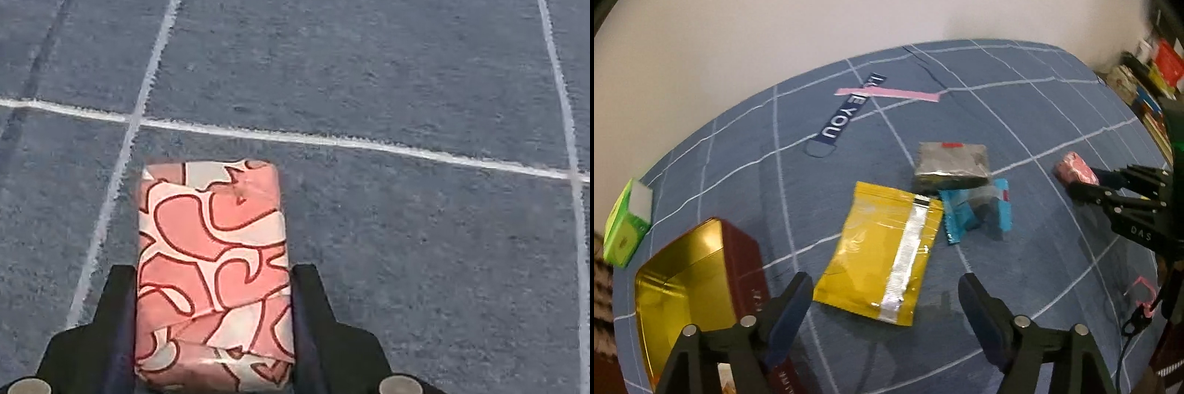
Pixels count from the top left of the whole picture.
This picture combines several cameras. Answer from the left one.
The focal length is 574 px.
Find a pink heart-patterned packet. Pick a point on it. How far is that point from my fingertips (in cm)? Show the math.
Where the fingertips would meet: at (217, 296), depth ≈ 12.9 cm
Pink heart-patterned packet: at (216, 260), depth ≈ 11.0 cm
Forward = object depth - fingertip depth = 11.0 - 12.9 = -1.9 cm
Right of the fingertips ≈ 0.0 cm
Down from the fingertips ≈ -1.3 cm
Total distance = √(forward² + right² + down²) = √((-1.9)² + 0.0² + (-1.3)²) = 2.3 cm
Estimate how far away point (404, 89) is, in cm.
15.5
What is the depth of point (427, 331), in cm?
11.9
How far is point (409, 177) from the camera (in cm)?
14.1
